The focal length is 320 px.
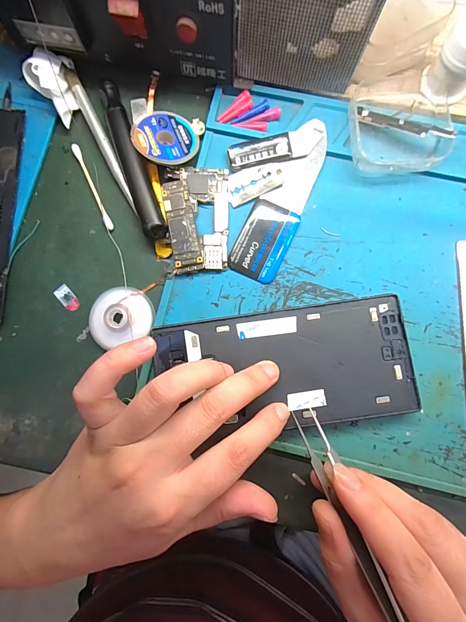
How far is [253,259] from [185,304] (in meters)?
0.057

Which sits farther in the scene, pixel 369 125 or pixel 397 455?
pixel 369 125

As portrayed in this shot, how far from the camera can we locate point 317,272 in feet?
0.725

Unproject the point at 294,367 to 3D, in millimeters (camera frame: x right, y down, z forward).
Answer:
(39, 37, 203)

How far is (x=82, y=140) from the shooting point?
0.238 m

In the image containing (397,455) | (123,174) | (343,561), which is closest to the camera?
(343,561)

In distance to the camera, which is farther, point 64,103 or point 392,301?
point 64,103

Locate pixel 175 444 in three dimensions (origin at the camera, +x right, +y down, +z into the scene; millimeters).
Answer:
(-28, 66, 153)

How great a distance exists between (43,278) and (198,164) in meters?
0.138

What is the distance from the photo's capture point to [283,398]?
199 mm

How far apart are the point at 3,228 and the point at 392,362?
0.920 ft

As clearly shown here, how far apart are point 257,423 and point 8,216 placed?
223 mm

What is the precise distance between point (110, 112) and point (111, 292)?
12.8 centimetres

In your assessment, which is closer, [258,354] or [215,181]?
[258,354]

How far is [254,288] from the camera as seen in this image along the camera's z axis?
8.65 inches

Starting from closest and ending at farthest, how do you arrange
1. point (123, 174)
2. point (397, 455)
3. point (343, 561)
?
point (343, 561) < point (397, 455) < point (123, 174)

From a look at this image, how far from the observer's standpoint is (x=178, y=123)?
232 millimetres

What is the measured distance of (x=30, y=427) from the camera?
8.16 inches

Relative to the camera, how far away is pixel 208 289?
8.65 inches

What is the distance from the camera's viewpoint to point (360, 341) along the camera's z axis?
0.671ft

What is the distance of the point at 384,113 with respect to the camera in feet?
0.757

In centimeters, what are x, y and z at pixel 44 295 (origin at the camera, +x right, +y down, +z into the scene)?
(-13.2, -1.0, 21.9)

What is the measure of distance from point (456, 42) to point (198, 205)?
19.2cm
